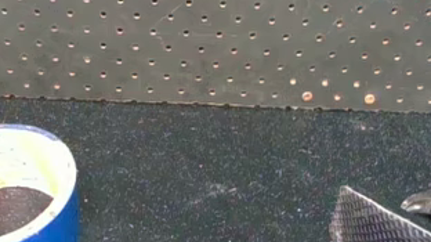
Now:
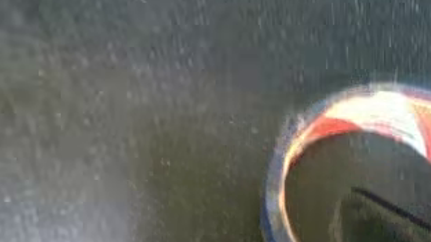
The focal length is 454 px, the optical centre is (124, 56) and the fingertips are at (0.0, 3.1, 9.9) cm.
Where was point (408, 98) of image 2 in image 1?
[10, 129]
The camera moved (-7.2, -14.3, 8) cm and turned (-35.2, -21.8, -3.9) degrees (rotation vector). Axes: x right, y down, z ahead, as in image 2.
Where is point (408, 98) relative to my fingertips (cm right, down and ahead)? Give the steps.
In image 1: (10, 129)
Lens distortion: small
With the camera's turn undone = (10, 129) rotated by (35.2, 21.8, 3.9) degrees = (194, -171)
Shift in y = -171 - 98 = -269 px
Pixels from centre = -171 - 56 = -227 px
Depth = (focal length × move down - pixels from centre × move ahead) / shift = (454 × (-14.3) - (-227) × 8) / (-269) = (-6492.2 - (-1816)) / (-269) = -4676.2 / (-269) = 17.4 cm
Right of the camera = (x - centre x) × depth / focal length = (408 - 124) × 17.4 / 454 = 10.9 cm
Down from the camera = (y - centre y) × depth / focal length = (98 - 56) × 17.4 / 454 = 1.6 cm
From the fingertips = (right, down, depth) - fingertips = (10.9, 1.6, 17.4) - (0.0, 3.1, 9.9) = (10.9, -1.5, 7.5) cm
Would the fingertips close on that exact spot? no
